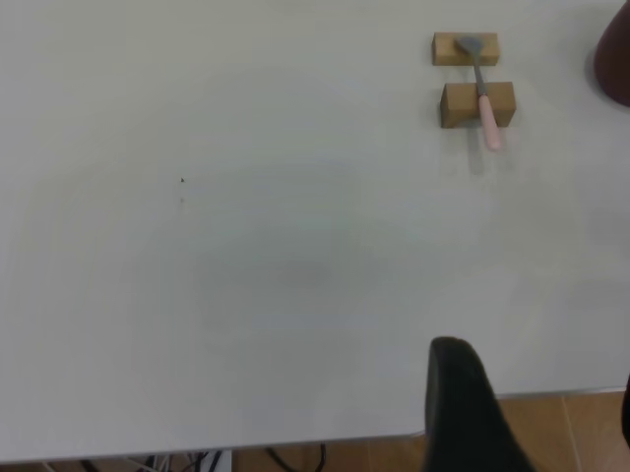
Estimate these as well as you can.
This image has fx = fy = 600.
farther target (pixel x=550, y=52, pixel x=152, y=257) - Pixel x=550, y=52
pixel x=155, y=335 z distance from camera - 48.6 cm
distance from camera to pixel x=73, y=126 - 57.4 cm
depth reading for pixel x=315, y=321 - 48.9 cm
